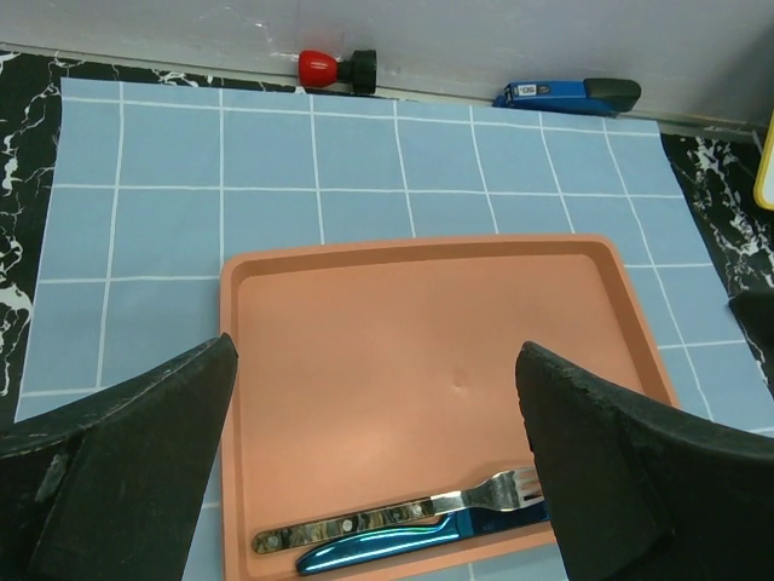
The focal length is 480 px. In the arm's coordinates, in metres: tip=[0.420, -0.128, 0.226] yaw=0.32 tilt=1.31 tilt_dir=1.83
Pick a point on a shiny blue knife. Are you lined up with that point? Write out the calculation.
Shiny blue knife: pixel (371, 545)
Going straight down, the gripper lands at: (313, 437)
Gap right in the image ≈ 0.039 m
Gap up in the image ≈ -0.064 m
Image right, in the arm's axes = (cos(yaw), sin(yaw)) = (cos(0.32), sin(0.32)) = (0.949, 0.315)
Image up, in the arm's axes = (-sin(yaw), cos(yaw)) = (-0.315, 0.949)
Move = gap right × image right + gap up × image up = 0.039 × (0.949, 0.315) + (-0.064) × (-0.315, 0.949) = (0.057, -0.048) m
Goal = tip + move = (0.420, -0.128) + (0.057, -0.048) = (0.477, -0.176) m
Length of the move = √(0.057² + (-0.048)²) = 0.075 m
Lined up (within 0.02 m)? 0.075 ≥ 0.02, so no
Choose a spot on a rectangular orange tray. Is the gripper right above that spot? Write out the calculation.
Rectangular orange tray: pixel (375, 392)
Going straight down, the gripper lands at: (313, 437)
Gap right in the image ≈ 0.042 m
Gap up in the image ≈ 0.032 m
Image right, in the arm's axes = (cos(yaw), sin(yaw)) = (cos(0.32), sin(0.32)) = (0.949, 0.315)
Image up, in the arm's axes = (-sin(yaw), cos(yaw)) = (-0.315, 0.949)
Move = gap right × image right + gap up × image up = 0.042 × (0.949, 0.315) + 0.032 × (-0.315, 0.949) = (0.030, 0.044) m
Goal = tip + move = (0.420, -0.128) + (0.030, 0.044) = (0.450, -0.084) m
Length of the move = √(0.030² + 0.044²) = 0.053 m
Lined up (within 0.02 m)? 0.053 ≥ 0.02, so no
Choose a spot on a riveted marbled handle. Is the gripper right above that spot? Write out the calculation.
Riveted marbled handle: pixel (278, 539)
Going straight down, the gripper lands at: (313, 437)
Gap right in the image ≈ -0.018 m
Gap up in the image ≈ -0.061 m
Image right, in the arm's axes = (cos(yaw), sin(yaw)) = (cos(0.32), sin(0.32)) = (0.949, 0.315)
Image up, in the arm's axes = (-sin(yaw), cos(yaw)) = (-0.315, 0.949)
Move = gap right × image right + gap up × image up = -0.018 × (0.949, 0.315) + (-0.061) × (-0.315, 0.949) = (0.002, -0.064) m
Goal = tip + move = (0.420, -0.128) + (0.002, -0.064) = (0.422, -0.192) m
Length of the move = √(0.002² + (-0.064)²) = 0.064 m
Lined up (within 0.02 m)? 0.064 ≥ 0.02, so no
